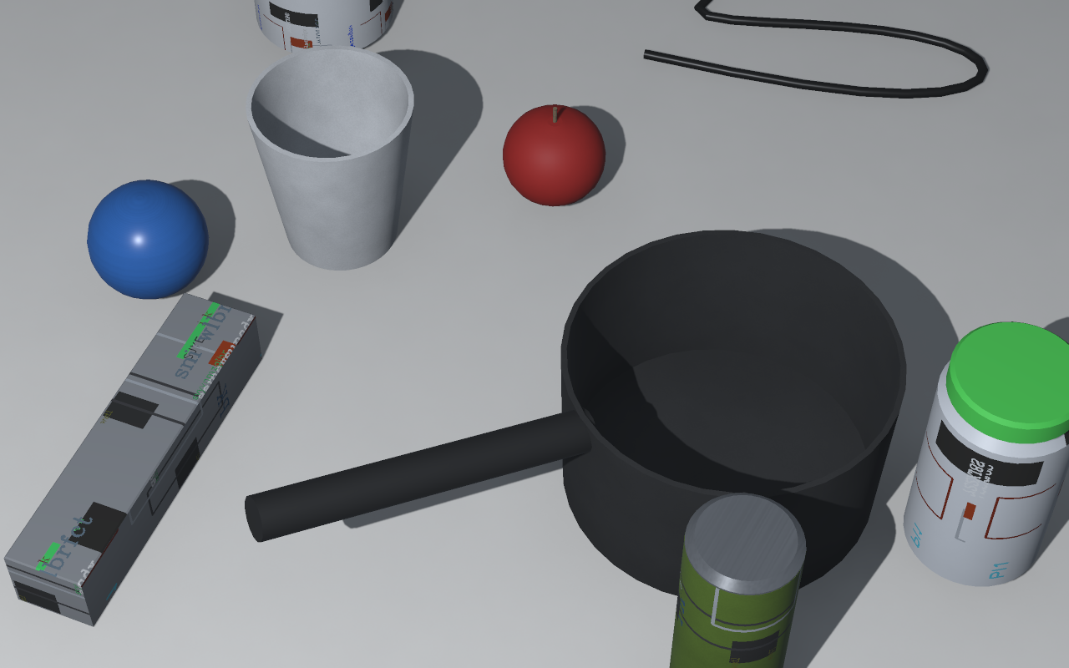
<question>What is the distance between the camera and the box located at column 134, row 460?</question>
<answer>1.011 metres</answer>
<question>Which is closer: point column 885, row 376, point column 857, row 136?</question>
<answer>Point column 885, row 376</answer>
<question>Distance of point column 865, row 512 relative to the pot located at column 683, row 402?</question>
<answer>0.126 metres</answer>
<question>Please report the distance between the lens and the cup located at column 334, row 123.</question>
<answer>1.150 metres</answer>
